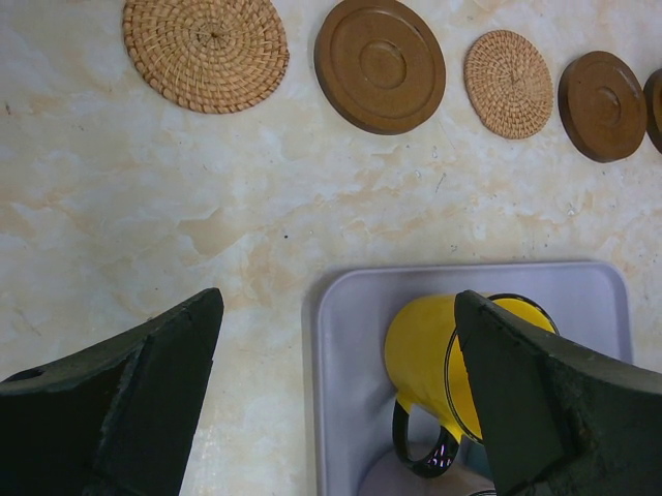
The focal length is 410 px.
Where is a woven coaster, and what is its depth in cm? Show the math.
Location: (214, 56)
Edges: (130, 56), (288, 56)
Size in pixels = 288 - 130 = 158 px
True size: about 10.4 cm
Depth = focal length * true size / size in pixels = 410 * 10.4 / 158 = 27.0 cm
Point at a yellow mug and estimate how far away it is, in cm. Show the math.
Location: (424, 359)
Edges: (410, 301), (444, 472)
Size in pixels = sqrt((444 - 410)^2 + (472 - 301)^2) = 174 px
True size: about 11.3 cm
Depth = focal length * true size / size in pixels = 410 * 11.3 / 174 = 26.6 cm
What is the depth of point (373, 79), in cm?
31.1
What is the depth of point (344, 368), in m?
0.288
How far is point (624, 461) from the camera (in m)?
0.063
